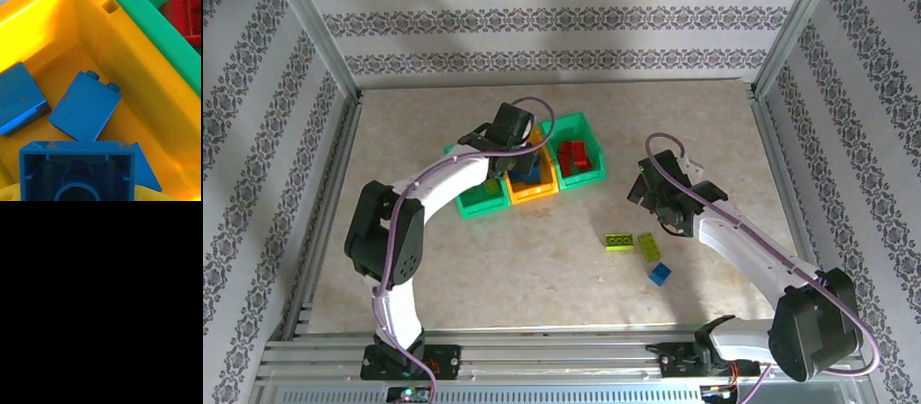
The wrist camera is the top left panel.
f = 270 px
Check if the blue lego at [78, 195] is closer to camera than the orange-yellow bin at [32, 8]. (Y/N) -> Y
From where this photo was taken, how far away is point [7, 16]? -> 13.4 centimetres
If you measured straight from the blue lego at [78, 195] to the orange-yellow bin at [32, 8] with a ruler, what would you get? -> 10.0 centimetres
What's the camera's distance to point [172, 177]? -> 19.1 centimetres
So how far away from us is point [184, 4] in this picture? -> 19.7 centimetres
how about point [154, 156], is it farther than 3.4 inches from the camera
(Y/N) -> Y
